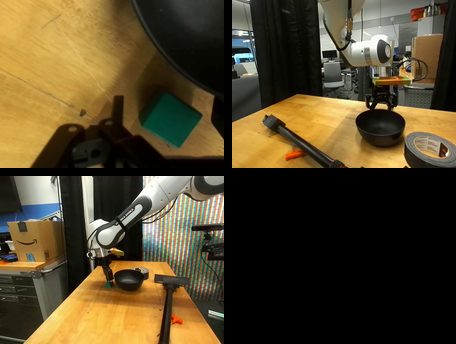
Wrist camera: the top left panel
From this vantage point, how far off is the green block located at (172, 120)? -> 16.5cm
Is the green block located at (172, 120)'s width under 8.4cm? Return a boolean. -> true
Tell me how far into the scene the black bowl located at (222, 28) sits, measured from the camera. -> 17.0cm
